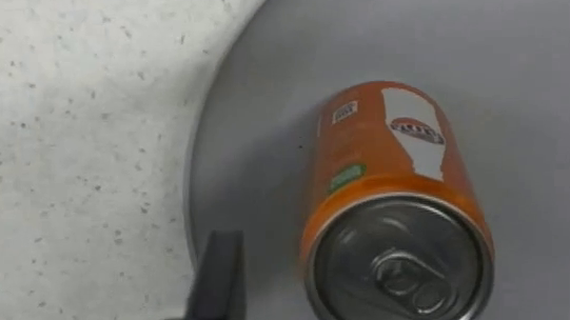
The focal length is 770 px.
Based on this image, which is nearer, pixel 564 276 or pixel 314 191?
pixel 314 191

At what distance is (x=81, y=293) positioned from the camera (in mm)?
349

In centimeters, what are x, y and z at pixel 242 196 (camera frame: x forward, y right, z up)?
(32.0, -1.7, -1.5)

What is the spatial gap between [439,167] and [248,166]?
0.110m

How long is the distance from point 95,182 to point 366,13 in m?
0.133

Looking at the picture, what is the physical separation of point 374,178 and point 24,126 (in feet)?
0.548

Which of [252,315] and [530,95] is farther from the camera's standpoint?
[252,315]

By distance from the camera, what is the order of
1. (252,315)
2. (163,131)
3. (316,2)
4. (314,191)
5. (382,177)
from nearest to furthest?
(382,177), (314,191), (316,2), (163,131), (252,315)

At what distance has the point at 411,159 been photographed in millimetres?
224

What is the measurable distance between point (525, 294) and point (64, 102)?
0.214 m

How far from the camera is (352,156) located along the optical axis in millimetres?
236

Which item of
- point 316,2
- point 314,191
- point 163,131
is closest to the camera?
point 314,191

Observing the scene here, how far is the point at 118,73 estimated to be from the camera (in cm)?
30.7

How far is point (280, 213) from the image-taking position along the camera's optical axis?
0.326m

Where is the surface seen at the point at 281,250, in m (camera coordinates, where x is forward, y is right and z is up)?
(0.332, -0.001, -0.039)

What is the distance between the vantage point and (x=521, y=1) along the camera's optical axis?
0.288m

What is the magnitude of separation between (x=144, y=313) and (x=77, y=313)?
1.21 inches

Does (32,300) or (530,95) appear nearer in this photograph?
(530,95)

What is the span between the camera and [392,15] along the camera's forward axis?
0.958ft

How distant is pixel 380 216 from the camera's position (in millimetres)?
212

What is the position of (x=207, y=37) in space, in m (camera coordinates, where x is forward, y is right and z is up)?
(0.300, -0.030, 0.048)

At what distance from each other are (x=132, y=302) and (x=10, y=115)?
0.099 meters

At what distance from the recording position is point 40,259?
0.342 metres
